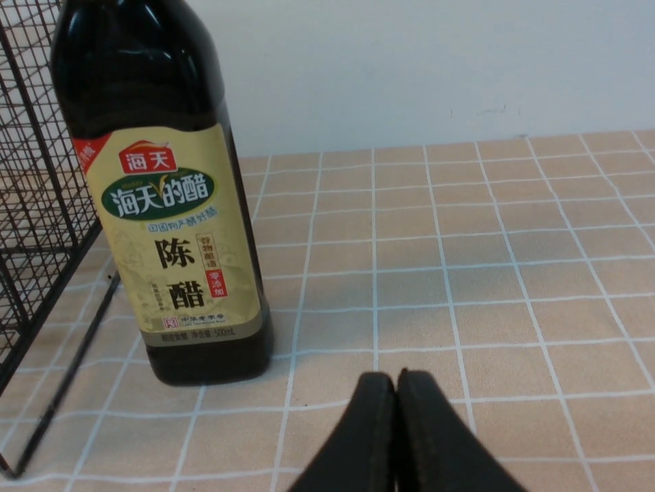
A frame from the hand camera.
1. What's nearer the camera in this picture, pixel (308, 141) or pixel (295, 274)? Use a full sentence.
Of pixel (308, 141) and pixel (295, 274), nearest the camera position is pixel (295, 274).
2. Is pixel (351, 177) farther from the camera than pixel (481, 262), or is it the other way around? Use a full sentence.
Of pixel (351, 177) and pixel (481, 262), the more remote from the camera is pixel (351, 177).
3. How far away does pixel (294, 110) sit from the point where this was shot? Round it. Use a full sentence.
The estimated depth of pixel (294, 110) from the camera is 0.57 metres.
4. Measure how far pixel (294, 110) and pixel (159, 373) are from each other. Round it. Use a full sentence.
Measured point to point, pixel (294, 110) and pixel (159, 373) are 0.31 metres apart.
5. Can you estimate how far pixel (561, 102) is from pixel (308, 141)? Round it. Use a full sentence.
The distance separating pixel (308, 141) and pixel (561, 102) is roughly 0.24 metres.
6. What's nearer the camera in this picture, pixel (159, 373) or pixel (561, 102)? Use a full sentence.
Between pixel (159, 373) and pixel (561, 102), the one closer to the camera is pixel (159, 373).
